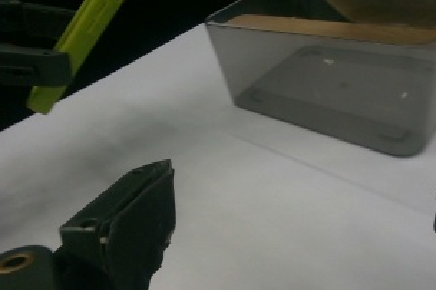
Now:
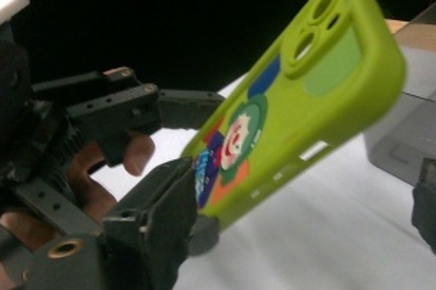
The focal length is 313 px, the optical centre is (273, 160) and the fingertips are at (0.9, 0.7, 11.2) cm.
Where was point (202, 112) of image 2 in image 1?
[61, 21]
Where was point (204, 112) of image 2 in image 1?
[62, 21]
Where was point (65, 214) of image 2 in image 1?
out of view
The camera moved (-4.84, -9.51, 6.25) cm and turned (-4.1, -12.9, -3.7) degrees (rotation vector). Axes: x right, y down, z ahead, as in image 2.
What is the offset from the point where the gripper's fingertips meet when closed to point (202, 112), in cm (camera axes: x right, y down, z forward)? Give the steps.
In image 1: (61, 21)
Lens distortion: small
Corrected for the turn = (61, 21) rotated by (4.1, 12.9, 3.7) degrees = (155, 0)
Parallax in y = 0 - 112 = -112 px
Pixels from centre = 0 - 160 = -160 px
Depth = (focal length * move down - pixels from centre * move ahead) / parallax = (313 * (-9.51) - (-160) * 6.25) / (-112) = (-2976.63 - (-1000)) / (-112) = -1976.63 / (-112) = 17.6 cm
Right of the camera = (x - centre x) * depth / focal length = (202 - 273) * 17.6 / 313 = -4.0 cm
Down from the camera = (y - centre y) * depth / focal length = (112 - 160) * 17.6 / 313 = -2.7 cm
Offset = (right, down, depth) - fingertips = (-4.0, -2.7, 17.6) - (0.9, 0.7, 11.2) = (-4.9, -3.4, 6.4) cm
Between the fingers? no
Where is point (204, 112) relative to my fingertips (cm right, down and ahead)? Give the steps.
In image 1: (62, 21)
Lens distortion: small
Corrected for the turn = (62, 21) rotated by (4.1, 12.9, 3.7) degrees = (156, 0)
Parallax in y = 0 - 112 = -112 px
Pixels from centre = 0 - 160 = -160 px
Depth = (focal length * move down - pixels from centre * move ahead) / parallax = (313 * (-9.51) - (-160) * 6.25) / (-112) = (-2976.63 - (-1000)) / (-112) = -1976.63 / (-112) = 17.6 cm
Right of the camera = (x - centre x) * depth / focal length = (204 - 273) * 17.6 / 313 = -3.9 cm
Down from the camera = (y - centre y) * depth / focal length = (112 - 160) * 17.6 / 313 = -2.7 cm
Offset = (right, down, depth) - fingertips = (-3.9, -2.7, 17.6) - (0.9, 0.7, 11.2) = (-4.8, -3.4, 6.4) cm
Between the fingers? no
